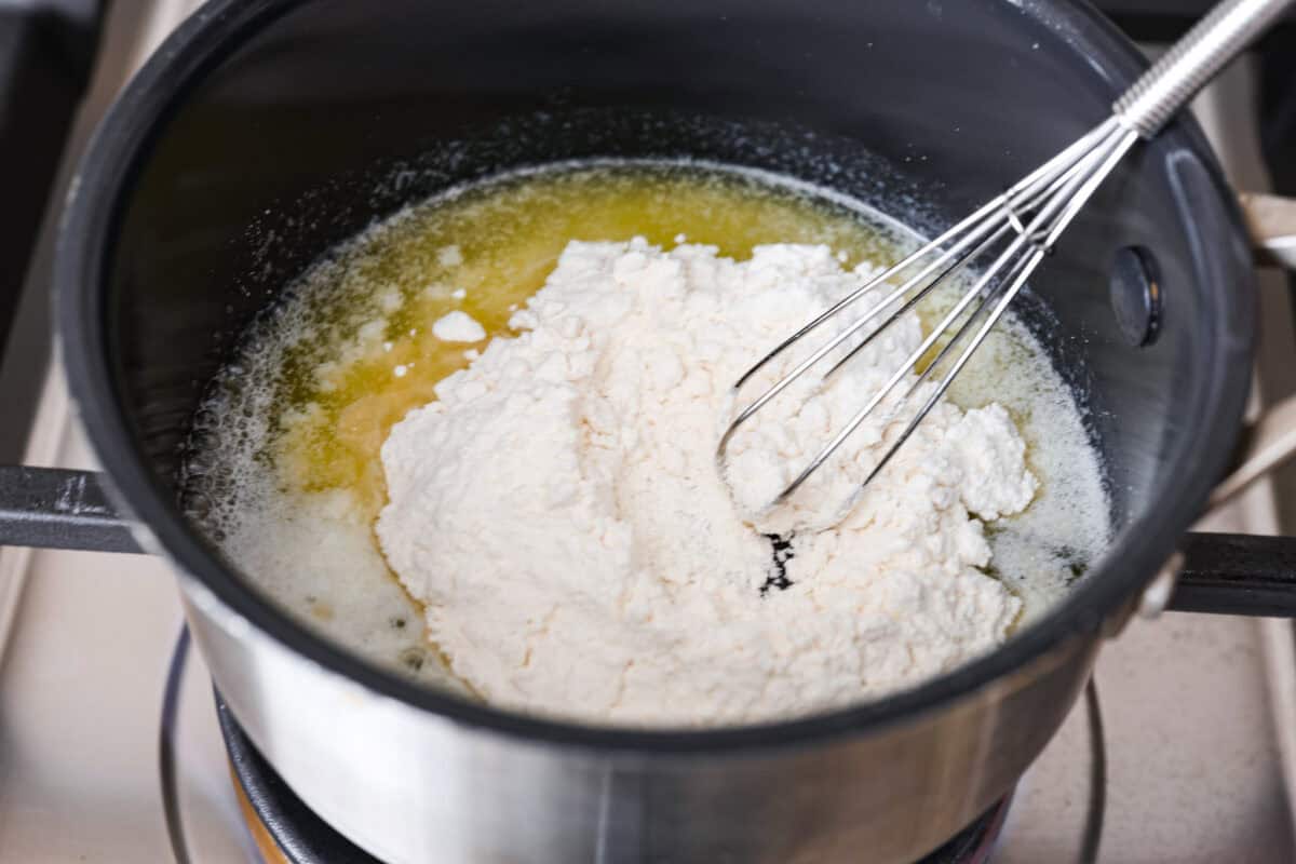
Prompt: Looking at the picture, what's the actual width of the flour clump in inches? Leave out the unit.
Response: 3.8

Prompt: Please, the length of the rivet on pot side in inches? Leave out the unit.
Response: 0.6

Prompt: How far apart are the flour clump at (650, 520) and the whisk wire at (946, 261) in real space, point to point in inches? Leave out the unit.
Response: 2.4

